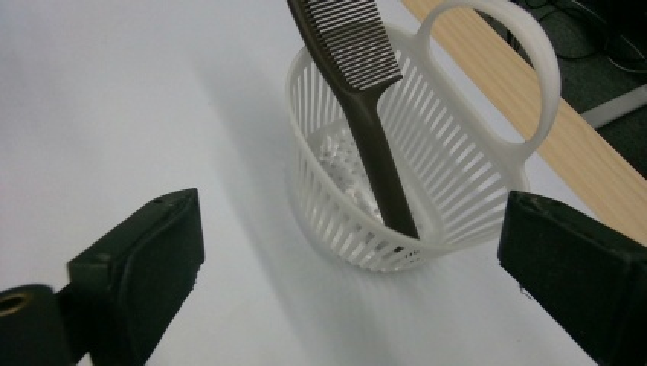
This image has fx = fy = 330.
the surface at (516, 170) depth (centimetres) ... 16.5
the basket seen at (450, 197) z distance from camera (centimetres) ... 22.1
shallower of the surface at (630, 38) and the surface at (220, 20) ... surface at (220, 20)
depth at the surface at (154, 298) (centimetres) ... 6.7
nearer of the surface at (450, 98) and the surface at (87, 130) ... surface at (450, 98)
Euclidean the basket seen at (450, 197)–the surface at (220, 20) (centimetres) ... 26.5
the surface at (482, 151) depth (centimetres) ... 18.5
